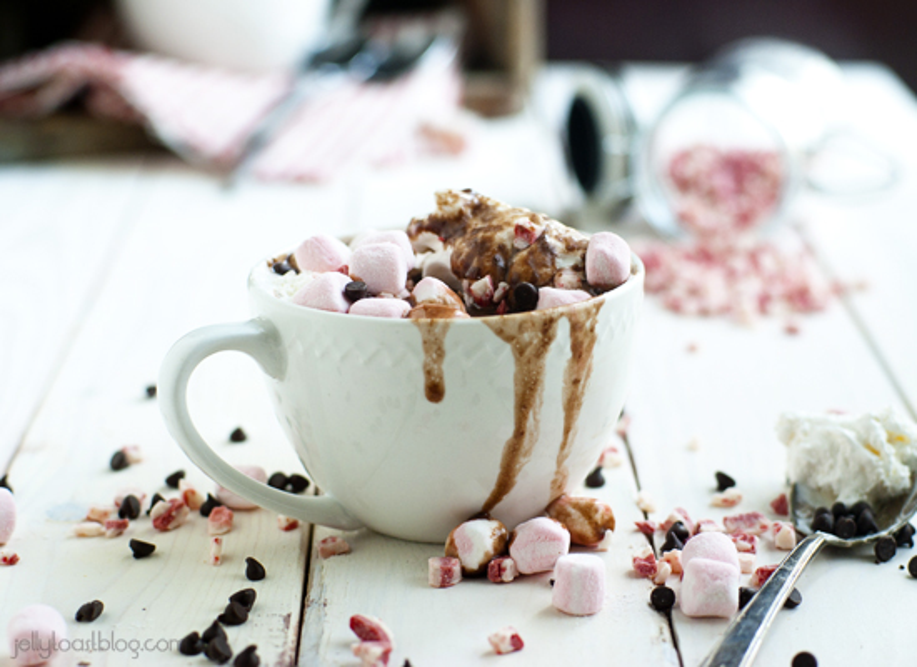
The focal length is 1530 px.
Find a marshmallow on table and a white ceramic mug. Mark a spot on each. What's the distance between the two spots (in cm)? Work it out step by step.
Marshmallow on table: pixel (582, 519), depth: about 40.9 cm
White ceramic mug: pixel (422, 406), depth: about 38.3 cm
Offset across the image: about 5.3 cm
Depth offset = 40.9 - 38.3 = 2.6 cm
Total distance = sqrt(offset across the image^2 + depth offset^2) = sqrt(5.3^2 + 2.6^2) = 5.9 cm
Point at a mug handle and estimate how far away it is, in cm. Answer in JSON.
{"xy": [200, 451], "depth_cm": 39.6}
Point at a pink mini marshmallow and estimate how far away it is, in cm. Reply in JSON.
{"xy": [387, 239], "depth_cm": 42.0}
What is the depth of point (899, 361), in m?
0.551
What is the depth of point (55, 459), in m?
0.474
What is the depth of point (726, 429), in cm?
49.5
